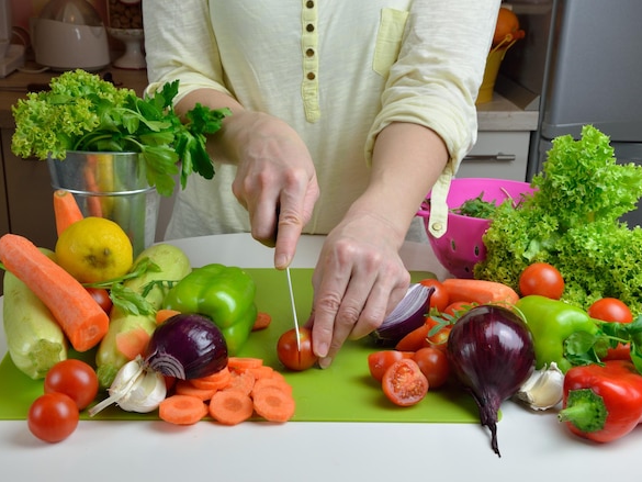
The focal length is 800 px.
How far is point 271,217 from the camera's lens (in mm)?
1027

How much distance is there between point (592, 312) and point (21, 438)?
0.70 m

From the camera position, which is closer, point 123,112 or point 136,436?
point 136,436

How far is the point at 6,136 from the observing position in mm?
2222

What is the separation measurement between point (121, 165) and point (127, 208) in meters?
0.07

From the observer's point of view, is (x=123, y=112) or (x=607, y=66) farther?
(x=607, y=66)

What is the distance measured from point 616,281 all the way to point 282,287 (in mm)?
494

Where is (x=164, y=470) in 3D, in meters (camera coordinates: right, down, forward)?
(-0.16, 0.23, 0.82)

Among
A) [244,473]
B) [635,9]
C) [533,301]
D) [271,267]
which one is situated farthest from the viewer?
[635,9]

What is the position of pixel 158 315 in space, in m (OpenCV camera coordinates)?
(-0.20, 0.09, 1.01)

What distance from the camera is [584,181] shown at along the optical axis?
108cm

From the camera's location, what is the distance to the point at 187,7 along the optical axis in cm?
141

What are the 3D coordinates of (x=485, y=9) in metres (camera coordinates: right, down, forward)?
(0.27, -0.38, 1.31)

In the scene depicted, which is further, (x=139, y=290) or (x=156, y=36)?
(x=156, y=36)

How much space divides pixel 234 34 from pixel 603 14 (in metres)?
1.22

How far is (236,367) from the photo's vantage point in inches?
38.7

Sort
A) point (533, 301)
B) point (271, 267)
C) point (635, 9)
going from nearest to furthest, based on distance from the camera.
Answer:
point (533, 301)
point (271, 267)
point (635, 9)

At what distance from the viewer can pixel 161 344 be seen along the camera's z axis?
903 millimetres

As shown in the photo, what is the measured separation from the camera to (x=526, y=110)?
2303mm

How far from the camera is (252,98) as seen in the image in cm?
151

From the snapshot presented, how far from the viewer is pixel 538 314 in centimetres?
100

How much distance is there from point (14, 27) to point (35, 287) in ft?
7.02

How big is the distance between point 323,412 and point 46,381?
32 cm
